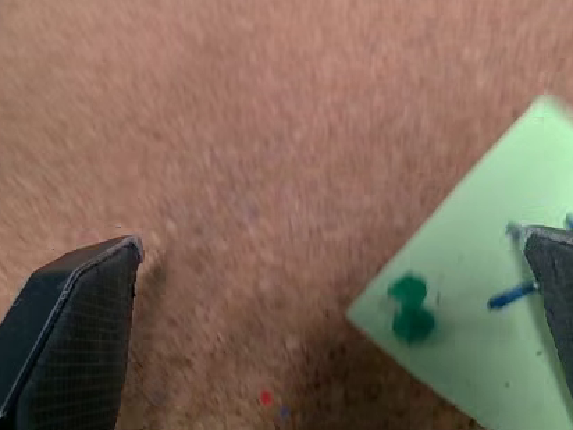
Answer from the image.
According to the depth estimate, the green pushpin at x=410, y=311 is 10.8 centimetres from the camera.
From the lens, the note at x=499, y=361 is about 9.8 centimetres away.
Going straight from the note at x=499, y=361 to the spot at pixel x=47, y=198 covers 11.8 centimetres.
